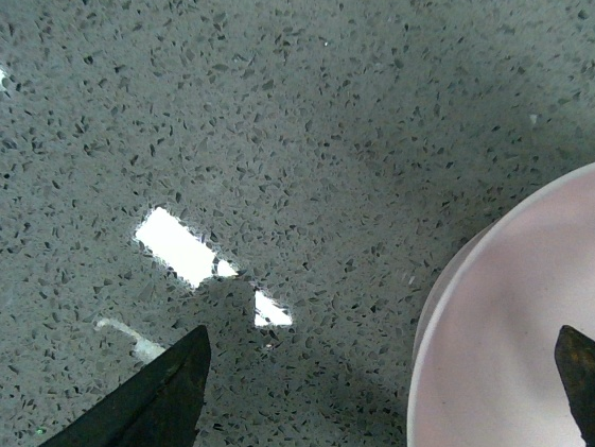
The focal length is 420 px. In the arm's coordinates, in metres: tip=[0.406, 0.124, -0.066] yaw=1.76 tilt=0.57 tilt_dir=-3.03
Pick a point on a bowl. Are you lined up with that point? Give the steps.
Bowl: at (583, 257)
Spot straight below the gripper: (359, 318)
Offset right in the image ~ 0.070 m
Offset up in the image ~ 0.020 m
Image right, in the arm's axes = (cos(yaw), sin(yaw)) = (cos(1.76), sin(1.76)) = (-0.188, 0.982)
Image up, in the arm's axes = (-sin(yaw), cos(yaw)) = (-0.982, -0.188)
Move = offset right * image right + offset up * image up = 0.070 * (-0.188, 0.982) + 0.020 * (-0.982, -0.188) = (-0.033, 0.065) m
New position = tip + move = (0.406, 0.124) + (-0.033, 0.065) = (0.373, 0.189) m
Distance to move = sqrt((-0.033)**2 + 0.065**2) = 0.073 m
Lined up (within 0.02 m)? 0.073 >= 0.02, so no
